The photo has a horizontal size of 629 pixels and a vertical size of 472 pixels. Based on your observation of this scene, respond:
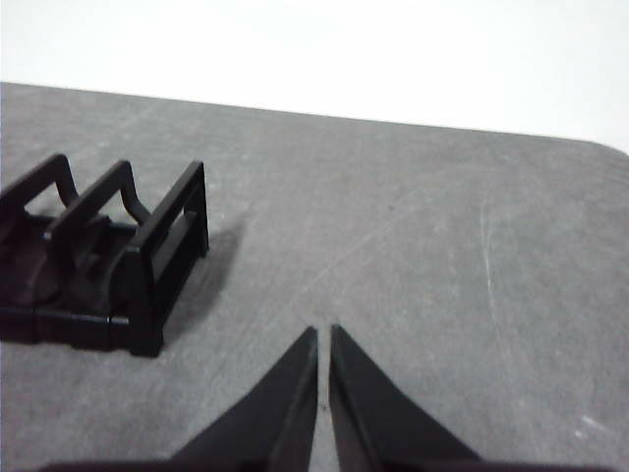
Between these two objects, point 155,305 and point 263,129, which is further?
point 263,129

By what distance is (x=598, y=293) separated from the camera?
1.199 feet

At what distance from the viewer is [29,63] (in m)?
0.67

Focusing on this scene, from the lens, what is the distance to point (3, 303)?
10.33 inches

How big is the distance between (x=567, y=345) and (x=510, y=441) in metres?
0.10

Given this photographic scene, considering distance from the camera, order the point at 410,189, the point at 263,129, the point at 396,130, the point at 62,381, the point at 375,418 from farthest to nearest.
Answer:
1. the point at 396,130
2. the point at 263,129
3. the point at 410,189
4. the point at 62,381
5. the point at 375,418

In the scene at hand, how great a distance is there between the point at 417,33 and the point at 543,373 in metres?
0.52

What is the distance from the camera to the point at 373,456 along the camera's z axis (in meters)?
0.07

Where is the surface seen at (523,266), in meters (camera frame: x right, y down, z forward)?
(0.175, 0.028, 0.388)

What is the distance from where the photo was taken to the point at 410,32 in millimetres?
637

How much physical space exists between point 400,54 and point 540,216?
12.83 inches

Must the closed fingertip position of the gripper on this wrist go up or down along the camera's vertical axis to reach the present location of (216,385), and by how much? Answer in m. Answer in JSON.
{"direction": "down", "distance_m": 0.058}

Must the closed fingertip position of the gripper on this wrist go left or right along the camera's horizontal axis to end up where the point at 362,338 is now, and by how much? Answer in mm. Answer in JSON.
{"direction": "right", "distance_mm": 26}

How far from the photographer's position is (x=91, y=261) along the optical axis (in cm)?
32.1

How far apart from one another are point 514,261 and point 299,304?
0.20 meters

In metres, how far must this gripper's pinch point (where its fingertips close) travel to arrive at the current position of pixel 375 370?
0.03

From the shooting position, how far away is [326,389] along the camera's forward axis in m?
0.26

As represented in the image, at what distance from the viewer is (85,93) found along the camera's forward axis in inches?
26.80

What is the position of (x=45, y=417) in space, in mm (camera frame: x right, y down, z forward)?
(-144, 95, 231)

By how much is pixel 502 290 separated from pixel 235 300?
8.32 inches

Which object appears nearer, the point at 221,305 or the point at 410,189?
the point at 221,305

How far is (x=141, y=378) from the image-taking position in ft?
0.84

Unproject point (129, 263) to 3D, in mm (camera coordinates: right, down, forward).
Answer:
(-102, 15, 234)

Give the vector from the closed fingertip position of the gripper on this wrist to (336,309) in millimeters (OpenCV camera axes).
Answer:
(9, 25, 198)

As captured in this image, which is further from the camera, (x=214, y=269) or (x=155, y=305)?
(x=214, y=269)

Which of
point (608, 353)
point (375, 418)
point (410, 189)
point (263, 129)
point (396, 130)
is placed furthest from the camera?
point (396, 130)

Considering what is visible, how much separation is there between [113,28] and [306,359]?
2.315 ft
